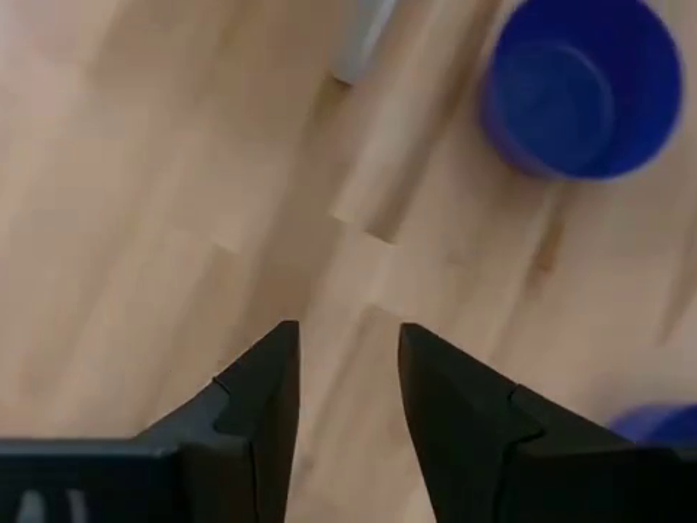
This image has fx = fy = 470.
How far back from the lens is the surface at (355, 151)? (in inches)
12.8 in.
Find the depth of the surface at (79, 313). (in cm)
28.4 cm.
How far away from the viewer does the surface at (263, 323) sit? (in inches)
12.0 in.
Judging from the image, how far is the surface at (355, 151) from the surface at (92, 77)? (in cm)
17.8 cm.
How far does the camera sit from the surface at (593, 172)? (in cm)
33.2 cm.
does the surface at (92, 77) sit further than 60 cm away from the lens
No.
